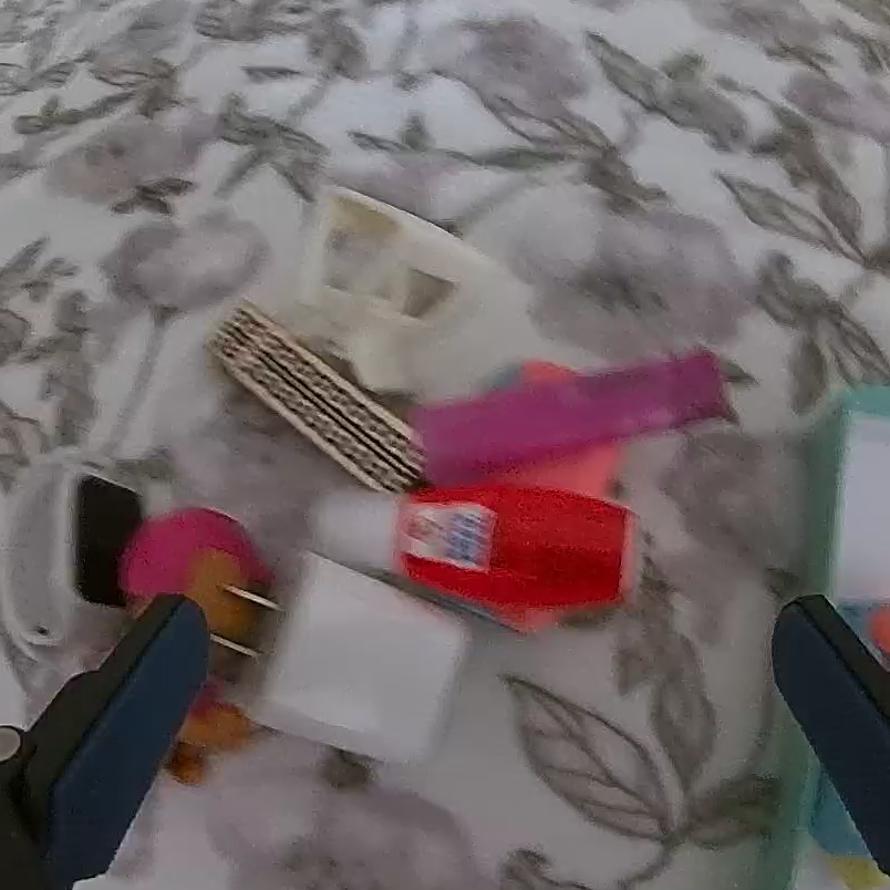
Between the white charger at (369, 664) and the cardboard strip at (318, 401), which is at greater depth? The cardboard strip.
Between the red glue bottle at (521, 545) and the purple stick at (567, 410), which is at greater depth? The purple stick.
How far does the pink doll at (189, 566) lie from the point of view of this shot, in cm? Approx. 15.0 cm.
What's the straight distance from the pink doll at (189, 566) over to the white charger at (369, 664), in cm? Approx. 5.0 cm.
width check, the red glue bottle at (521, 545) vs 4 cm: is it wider No.
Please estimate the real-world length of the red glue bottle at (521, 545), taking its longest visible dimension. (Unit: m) Approx. 0.075 m.
